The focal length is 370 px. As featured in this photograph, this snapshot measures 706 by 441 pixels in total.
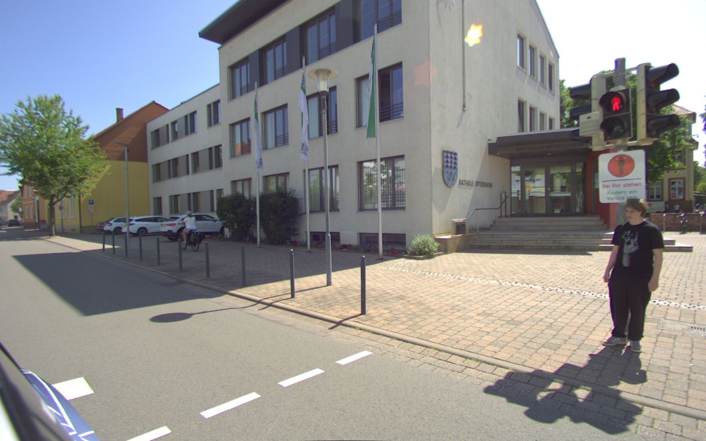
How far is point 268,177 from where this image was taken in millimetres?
19241

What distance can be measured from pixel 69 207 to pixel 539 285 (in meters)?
44.2

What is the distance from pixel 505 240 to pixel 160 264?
1209cm

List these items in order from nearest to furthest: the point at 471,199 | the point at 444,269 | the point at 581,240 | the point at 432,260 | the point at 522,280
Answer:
the point at 522,280, the point at 444,269, the point at 432,260, the point at 581,240, the point at 471,199

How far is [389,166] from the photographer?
1410 cm

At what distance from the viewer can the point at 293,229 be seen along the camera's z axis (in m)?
17.4

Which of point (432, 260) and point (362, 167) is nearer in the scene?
point (432, 260)

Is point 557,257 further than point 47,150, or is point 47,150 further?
point 47,150

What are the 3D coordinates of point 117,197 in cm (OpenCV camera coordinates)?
(-2289, -212, 3641)

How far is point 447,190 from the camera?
13153mm

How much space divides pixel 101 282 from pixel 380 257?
7.84 metres

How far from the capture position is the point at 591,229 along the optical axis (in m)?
14.4

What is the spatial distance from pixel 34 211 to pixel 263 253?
57.7 m

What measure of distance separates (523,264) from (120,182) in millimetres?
38548

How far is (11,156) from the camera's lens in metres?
30.9

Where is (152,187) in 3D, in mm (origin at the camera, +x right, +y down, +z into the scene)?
(-20033, -3138, 37616)

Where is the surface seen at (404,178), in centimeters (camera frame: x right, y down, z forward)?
(213, -149, 1377)

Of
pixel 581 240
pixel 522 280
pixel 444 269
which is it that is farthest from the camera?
pixel 581 240

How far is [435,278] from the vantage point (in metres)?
8.48

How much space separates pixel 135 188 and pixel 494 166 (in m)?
35.4

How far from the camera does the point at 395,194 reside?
45.1 ft

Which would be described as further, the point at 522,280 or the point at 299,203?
the point at 299,203

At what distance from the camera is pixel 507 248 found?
1288 cm
